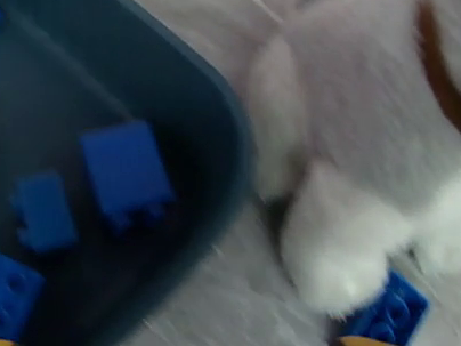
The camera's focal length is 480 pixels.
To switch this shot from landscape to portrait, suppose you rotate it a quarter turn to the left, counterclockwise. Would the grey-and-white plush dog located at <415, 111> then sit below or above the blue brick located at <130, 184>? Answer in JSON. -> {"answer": "above"}
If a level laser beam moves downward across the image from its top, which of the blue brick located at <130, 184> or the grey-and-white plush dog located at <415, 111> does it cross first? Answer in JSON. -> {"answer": "the grey-and-white plush dog"}
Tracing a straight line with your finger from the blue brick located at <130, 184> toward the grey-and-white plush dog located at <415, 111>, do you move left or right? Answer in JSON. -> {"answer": "right"}
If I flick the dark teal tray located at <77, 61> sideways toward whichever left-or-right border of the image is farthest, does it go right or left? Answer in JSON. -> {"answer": "right"}
